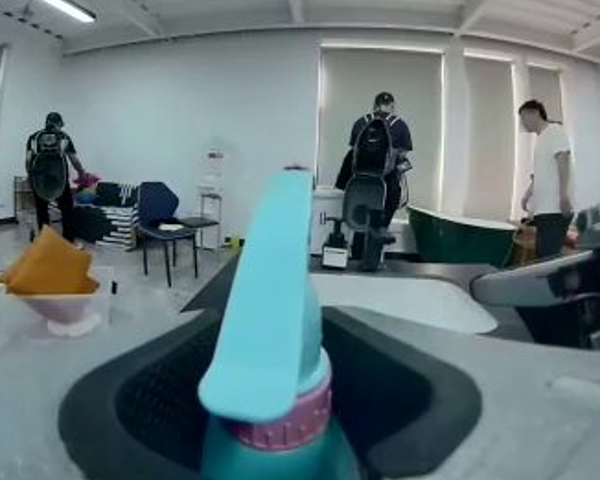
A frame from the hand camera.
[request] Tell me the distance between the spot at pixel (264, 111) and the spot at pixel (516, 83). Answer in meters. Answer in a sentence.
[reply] The spot at pixel (264, 111) and the spot at pixel (516, 83) sit about 3.37 m from each other.
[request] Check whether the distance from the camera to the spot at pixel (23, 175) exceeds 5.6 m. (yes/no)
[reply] no
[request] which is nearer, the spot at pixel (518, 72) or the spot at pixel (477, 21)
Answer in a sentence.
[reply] From the camera's viewpoint, the closer of the spot at pixel (518, 72) and the spot at pixel (477, 21) is the spot at pixel (477, 21).
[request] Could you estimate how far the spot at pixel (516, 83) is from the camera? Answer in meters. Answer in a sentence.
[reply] The spot at pixel (516, 83) lies at roughly 2.82 m from the camera.
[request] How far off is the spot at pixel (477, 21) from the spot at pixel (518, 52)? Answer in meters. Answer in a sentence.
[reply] The straight-line distance between the spot at pixel (518, 52) and the spot at pixel (477, 21) is 0.84 m.
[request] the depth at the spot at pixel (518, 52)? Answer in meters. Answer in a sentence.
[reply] The image puts the spot at pixel (518, 52) at a depth of 2.66 m.
